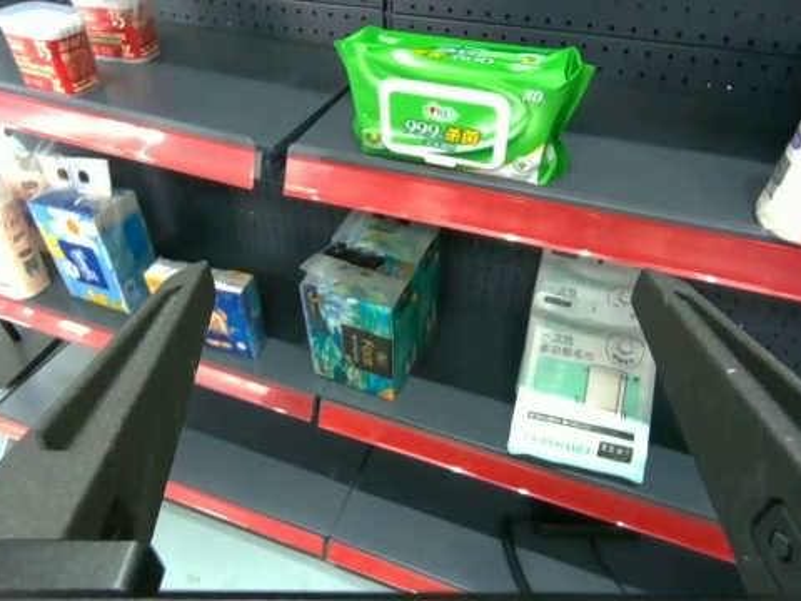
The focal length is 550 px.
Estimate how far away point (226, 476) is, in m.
1.06
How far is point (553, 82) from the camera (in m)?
0.42
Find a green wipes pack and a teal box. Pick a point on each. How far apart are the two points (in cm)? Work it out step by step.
Green wipes pack: at (466, 102), depth ≈ 44.9 cm
Teal box: at (92, 226), depth ≈ 78.2 cm
Difference across the image ≈ 48.8 cm
Depth difference = 78.2 - 44.9 = 33.3 cm
Straight-line distance = √(difference across the image² + depth difference²) = √(48.8² + 33.3²) = 59.1 cm
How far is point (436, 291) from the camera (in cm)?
83.1
